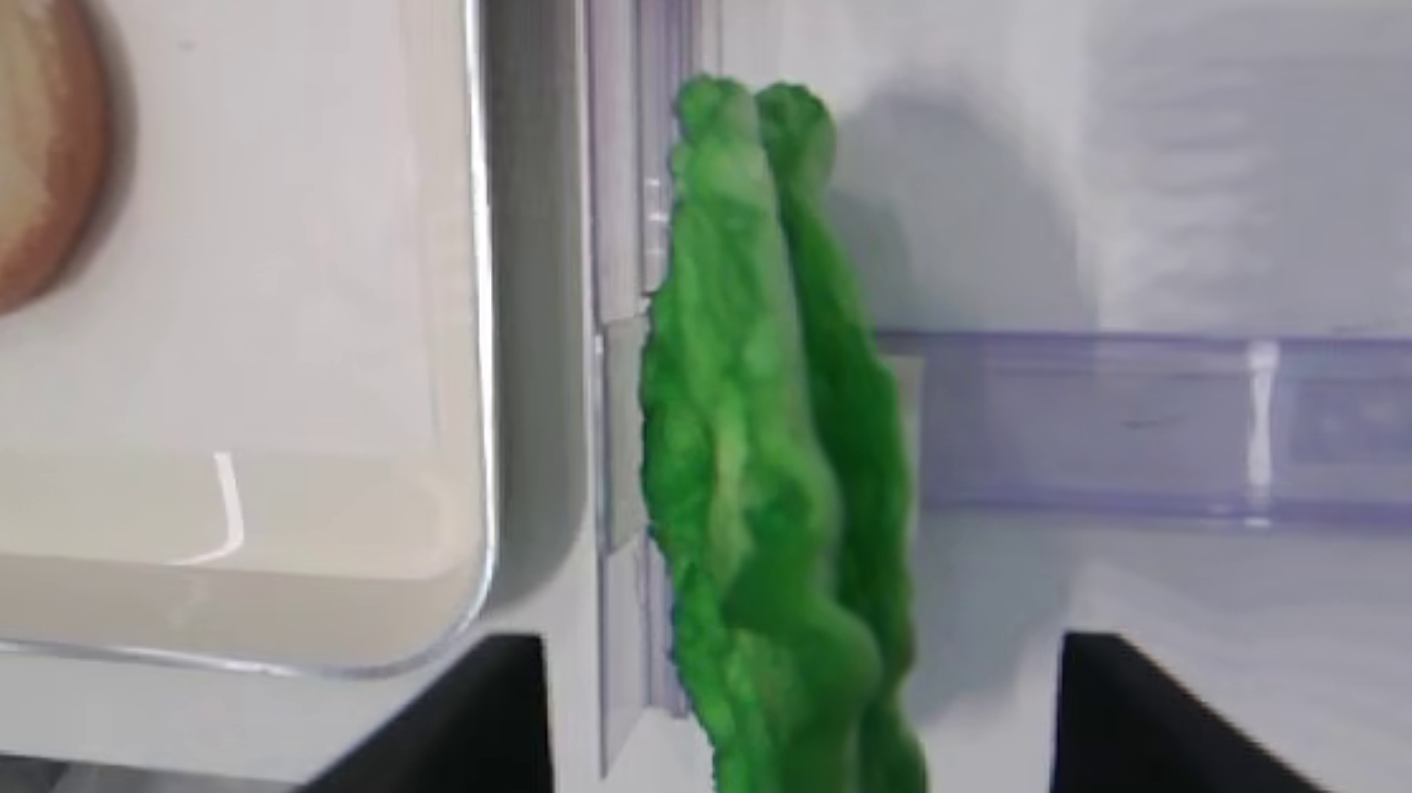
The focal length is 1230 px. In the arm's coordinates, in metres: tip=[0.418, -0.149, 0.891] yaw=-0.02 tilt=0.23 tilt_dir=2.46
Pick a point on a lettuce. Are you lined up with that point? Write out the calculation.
Lettuce: at (774, 654)
Where the gripper would land: (798, 714)
Offset right in the image ≈ -0.001 m
Offset up in the image ≈ 0.010 m
Image right, in the arm's axes = (cos(yaw), sin(yaw)) = (cos(-0.02), sin(-0.02)) = (1.000, -0.020)
Image up, in the arm's axes = (-sin(yaw), cos(yaw)) = (0.020, 1.000)
Move = offset right * image right + offset up * image up = -0.001 * (1.000, -0.020) + 0.010 * (0.020, 1.000) = (-0.001, 0.010) m
New position = tip + move = (0.418, -0.149) + (-0.001, 0.010) = (0.417, -0.139) m
Distance to move = sqrt((-0.001)^2 + 0.010^2) = 0.010 m
Lined up (within 0.02 m)? 0.010 < 0.02, so yes
